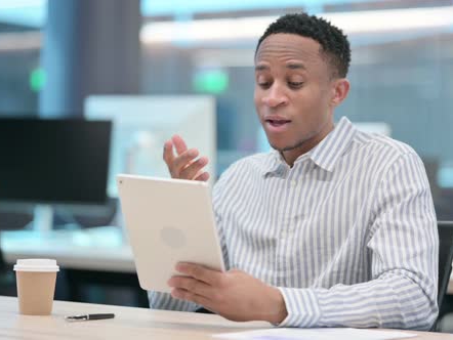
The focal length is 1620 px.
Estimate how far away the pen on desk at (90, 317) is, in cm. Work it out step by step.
Edges: (66, 319), (114, 315)
Physical span ≈ 9.2 cm
Span in the image = √((114 − 66)² + (319 − 315)²) = 48 px
Distance from the camera = focal length × physical span ÷ span in the image = 1620 × 9.2 ÷ 48 = 310.5 cm
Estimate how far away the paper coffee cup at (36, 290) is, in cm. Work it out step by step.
Edges: (36, 258), (37, 315)
Physical span ≈ 11.1 cm
Span in the image = √((37 − 36)² + (315 − 258)²) = 57 px
Distance from the camera = focal length × physical span ÷ span in the image = 1620 × 11.1 ÷ 57 = 315.5 cm
